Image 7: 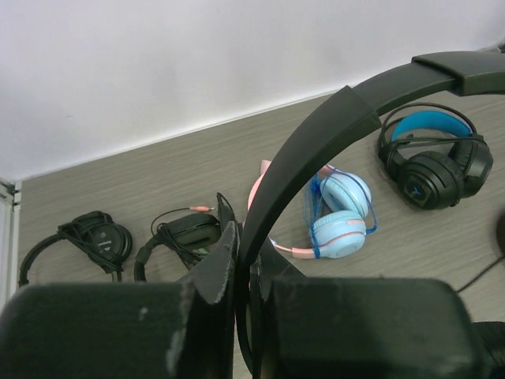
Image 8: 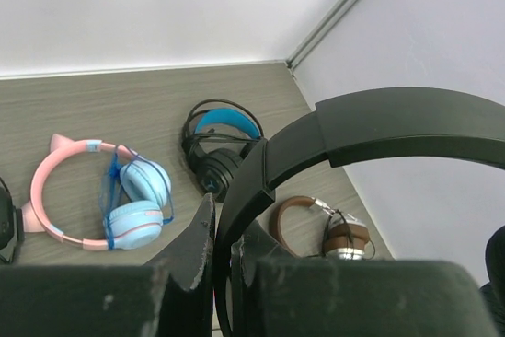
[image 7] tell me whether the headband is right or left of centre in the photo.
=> Right
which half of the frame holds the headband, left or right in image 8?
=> Right
